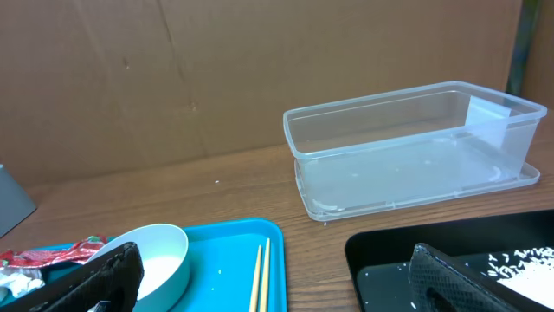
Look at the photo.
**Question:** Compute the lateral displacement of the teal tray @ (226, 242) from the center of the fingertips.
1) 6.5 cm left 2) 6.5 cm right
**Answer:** 1

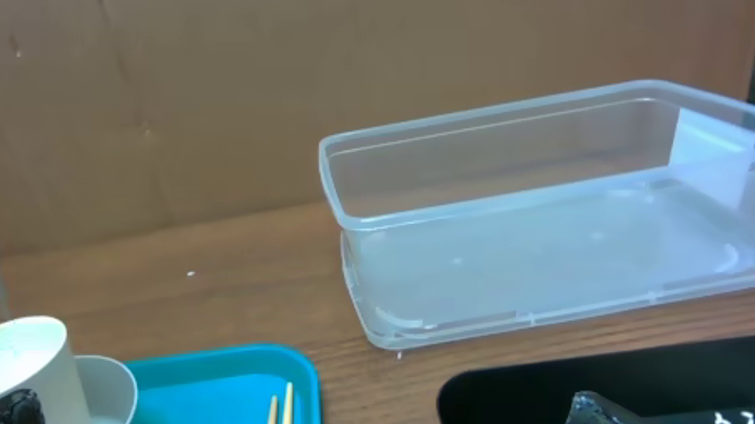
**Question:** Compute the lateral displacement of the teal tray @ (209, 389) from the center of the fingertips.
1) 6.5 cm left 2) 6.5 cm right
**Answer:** 1

